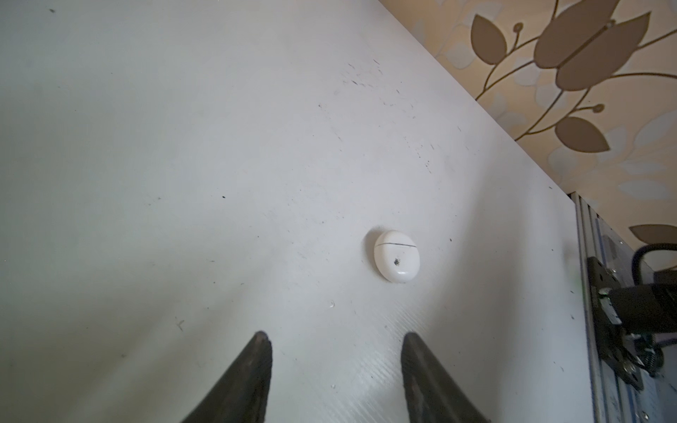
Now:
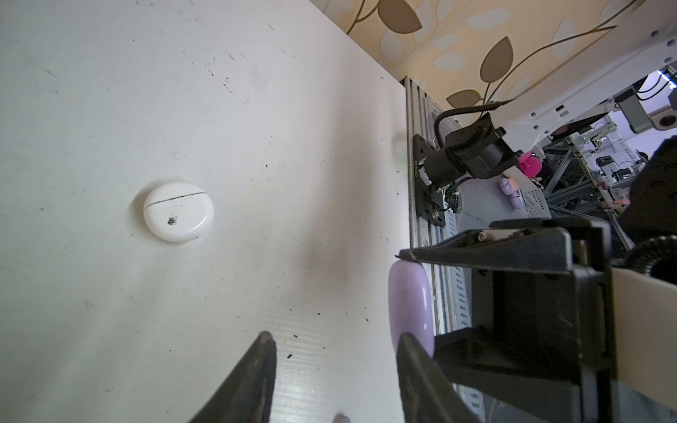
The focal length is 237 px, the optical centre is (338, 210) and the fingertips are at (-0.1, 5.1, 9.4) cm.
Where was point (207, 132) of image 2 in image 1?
[413, 199]
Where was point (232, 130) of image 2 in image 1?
[428, 202]
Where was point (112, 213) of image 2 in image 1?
[353, 240]
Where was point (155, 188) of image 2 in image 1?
[386, 231]
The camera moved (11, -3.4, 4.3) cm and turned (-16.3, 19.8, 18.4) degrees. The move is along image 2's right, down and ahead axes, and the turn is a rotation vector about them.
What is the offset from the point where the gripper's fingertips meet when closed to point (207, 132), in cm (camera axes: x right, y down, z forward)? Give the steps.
Same point in image 1: (413, 199)
Lens distortion: small
Corrected for the turn = (413, 199) rotated by (16.3, -19.8, -18.4) degrees = (313, 120)
Parallax in x = 313 - 207 = 106 px
Pixels from centre = 313 - 338 = -25 px
Depth = (focal length · move right - pixels from centre · move ahead) / parallax = (237 · 11 - (-25) · 4.3) / 106 = (2607 - (-107.5)) / 106 = 2714.5 / 106 = 25.6 cm
Right of the camera ≈ -14.2 cm
Down from the camera ≈ -7.9 cm
From the fingertips = (right, down, depth) - fingertips = (-14.2, -7.9, 25.6) - (-0.1, 5.1, 9.4) = (-14.1, -13.0, 16.2) cm
Between the fingers? no
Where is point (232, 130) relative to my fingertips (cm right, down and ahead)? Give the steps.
Same point in image 1: (428, 202)
Lens distortion: small
Corrected for the turn = (428, 202) rotated by (16.3, -19.8, -18.4) degrees = (328, 120)
Parallax in x = 328 - 232 = 96 px
Pixels from centre = 328 - 338 = -10 px
Depth = (focal length · move right - pixels from centre · move ahead) / parallax = (237 · 11 - (-10) · 4.3) / 96 = (2607 - (-43)) / 96 = 2650 / 96 = 27.6 cm
Right of the camera ≈ -12.4 cm
Down from the camera ≈ -8.8 cm
From the fingertips = (right, down, depth) - fingertips = (-12.4, -8.8, 27.6) - (-0.1, 5.1, 9.4) = (-12.3, -13.9, 18.2) cm
Between the fingers? no
